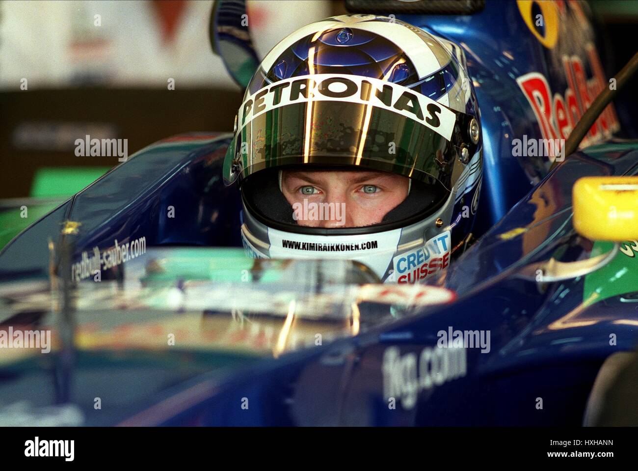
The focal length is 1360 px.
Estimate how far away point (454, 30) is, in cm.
174.8
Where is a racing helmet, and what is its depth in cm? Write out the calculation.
Pixel: (367, 131)
Edge pixels: (279, 43), (455, 252)
Size in the image = sqrt((455 - 279)^2 + (252 - 43)^2) = 273 px
Real size ≈ 27.5 cm
Distance = focal length * real size / size in the image = 1360 * 27.5 / 273 = 137.0 cm
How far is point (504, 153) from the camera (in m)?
1.590
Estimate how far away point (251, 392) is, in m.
0.992
